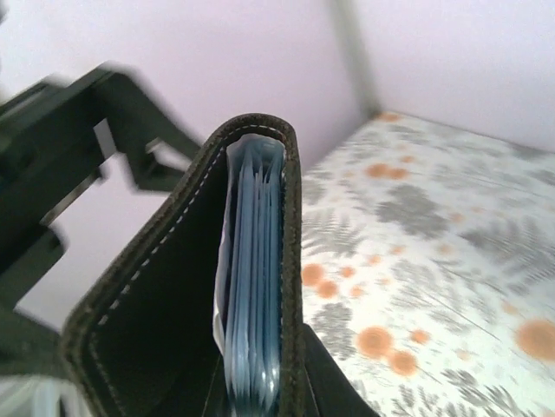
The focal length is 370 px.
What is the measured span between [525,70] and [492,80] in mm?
52

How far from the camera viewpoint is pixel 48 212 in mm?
172

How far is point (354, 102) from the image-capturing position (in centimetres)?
80.9

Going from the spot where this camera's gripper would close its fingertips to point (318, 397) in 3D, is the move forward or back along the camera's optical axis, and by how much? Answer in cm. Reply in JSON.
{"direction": "back", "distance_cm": 3.7}

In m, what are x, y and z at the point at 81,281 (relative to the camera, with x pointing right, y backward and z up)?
(-0.353, -0.645, -0.131)

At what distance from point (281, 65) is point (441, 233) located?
15.72 inches

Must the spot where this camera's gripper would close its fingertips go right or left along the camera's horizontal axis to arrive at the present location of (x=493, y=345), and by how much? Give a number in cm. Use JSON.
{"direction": "right", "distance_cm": 23.8}

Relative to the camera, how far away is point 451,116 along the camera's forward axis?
0.683 metres

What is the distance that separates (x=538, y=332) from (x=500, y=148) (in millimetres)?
316

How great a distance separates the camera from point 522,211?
20.32 inches

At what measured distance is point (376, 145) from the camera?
29.05 inches

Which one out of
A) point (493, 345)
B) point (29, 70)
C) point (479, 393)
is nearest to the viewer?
point (479, 393)

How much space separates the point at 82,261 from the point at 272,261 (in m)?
0.663

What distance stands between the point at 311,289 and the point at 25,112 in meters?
0.464

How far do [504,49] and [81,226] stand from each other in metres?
0.691

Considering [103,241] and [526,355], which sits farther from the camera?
[103,241]

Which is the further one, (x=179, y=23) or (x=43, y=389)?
(x=43, y=389)

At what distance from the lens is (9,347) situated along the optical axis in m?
0.112

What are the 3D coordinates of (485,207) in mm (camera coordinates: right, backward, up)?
(295, -544, 2)

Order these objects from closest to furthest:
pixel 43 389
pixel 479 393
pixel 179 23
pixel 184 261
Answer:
pixel 184 261, pixel 479 393, pixel 179 23, pixel 43 389

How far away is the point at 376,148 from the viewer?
73.2 cm

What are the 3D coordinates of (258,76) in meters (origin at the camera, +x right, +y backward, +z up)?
(-0.034, -0.669, 0.236)

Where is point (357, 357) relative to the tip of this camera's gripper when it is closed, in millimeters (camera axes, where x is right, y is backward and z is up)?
(101, -365, -148)

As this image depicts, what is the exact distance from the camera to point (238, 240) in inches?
2.84

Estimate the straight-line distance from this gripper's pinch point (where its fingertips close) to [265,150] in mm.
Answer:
49

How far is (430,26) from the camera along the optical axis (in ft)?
1.946

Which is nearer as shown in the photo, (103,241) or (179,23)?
(179,23)
